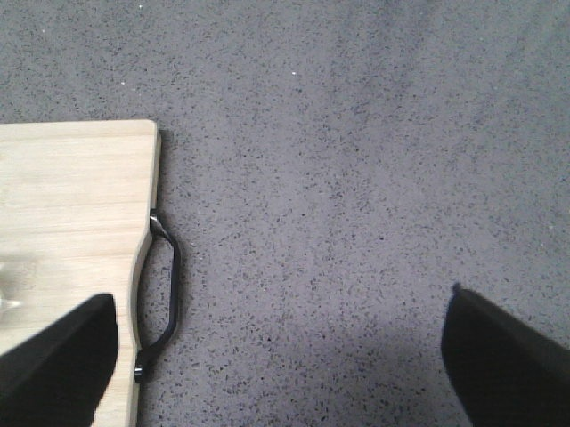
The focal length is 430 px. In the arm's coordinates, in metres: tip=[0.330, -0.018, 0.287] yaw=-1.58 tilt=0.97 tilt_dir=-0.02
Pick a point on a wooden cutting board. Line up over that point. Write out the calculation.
Wooden cutting board: pixel (77, 180)
Where the gripper would land: (289, 424)
Offset right in the image ≈ -0.146 m
Offset up in the image ≈ 0.158 m
Image right, in the arm's axes = (cos(yaw), sin(yaw)) = (cos(-1.58), sin(-1.58)) = (-0.009, -1.000)
Image up, in the arm's axes = (-sin(yaw), cos(yaw)) = (1.000, -0.009)
Move = offset right · image right + offset up · image up = -0.146 · (-0.009, -1.000) + 0.158 · (1.000, -0.009) = (0.159, 0.145) m
New position = tip + move = (0.330, -0.018) + (0.159, 0.145) = (0.489, 0.127) m
Distance to move = √(0.159² + 0.145²) = 0.215 m
Lined up to begin with (within 0.02 m)? 0.215 ≥ 0.02, so no
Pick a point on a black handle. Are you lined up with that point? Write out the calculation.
Black handle: pixel (147, 355)
Where the gripper would land: (289, 424)
Offset right in the image ≈ -0.082 m
Offset up in the image ≈ 0.036 m
Image right, in the arm's axes = (cos(yaw), sin(yaw)) = (cos(-1.58), sin(-1.58)) = (-0.009, -1.000)
Image up, in the arm's axes = (-sin(yaw), cos(yaw)) = (1.000, -0.009)
Move = offset right · image right + offset up · image up = -0.082 · (-0.009, -1.000) + 0.036 · (1.000, -0.009) = (0.037, 0.082) m
New position = tip + move = (0.330, -0.018) + (0.037, 0.082) = (0.367, 0.064) m
Distance to move = √(0.037² + 0.082²) = 0.090 m
Lined up (within 0.02 m)? 0.090 ≥ 0.02, so no
